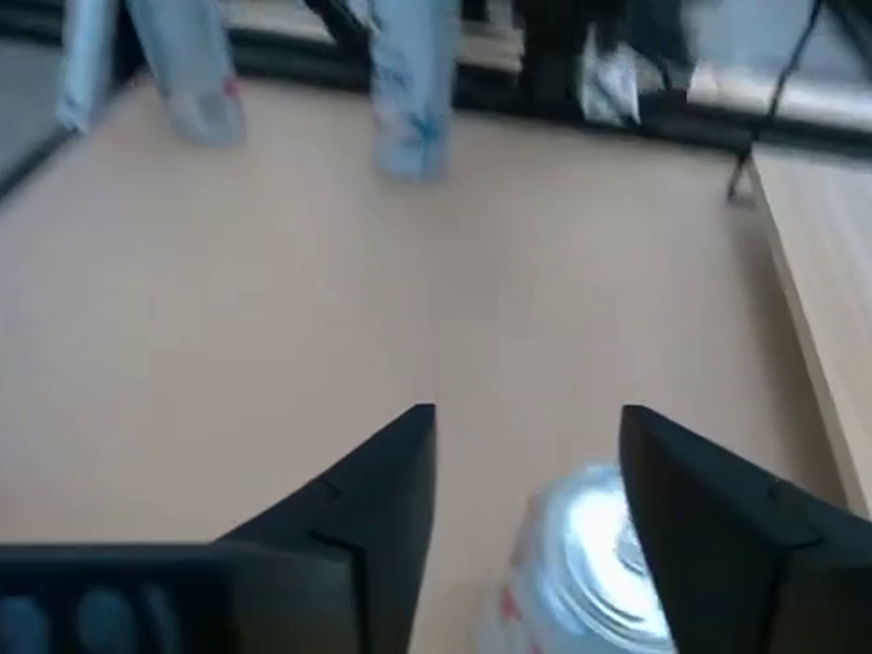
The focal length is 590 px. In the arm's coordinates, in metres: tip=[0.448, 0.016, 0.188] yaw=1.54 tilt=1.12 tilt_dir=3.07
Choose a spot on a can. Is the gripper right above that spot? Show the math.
Can: pixel (587, 556)
Where the gripper would land: below the image
Error right in the image ≈ 0.026 m
Error up in the image ≈ 0.002 m
Image right, in the arm's axes = (cos(yaw), sin(yaw)) = (cos(1.54), sin(1.54)) = (0.031, 1.000)
Image up, in the arm's axes = (-sin(yaw), cos(yaw)) = (-1.000, 0.031)
Move = error right × image right + error up × image up = 0.026 × (0.031, 1.000) + 0.002 × (-1.000, 0.031) = (-0.001, 0.026) m
New position = tip + move = (0.448, 0.016) + (-0.001, 0.026) = (0.447, 0.042) m
Distance to move = √((-0.001)² + 0.026²) = 0.026 m
Lined up (within 0.02 m)? 0.026 ≥ 0.02, so no
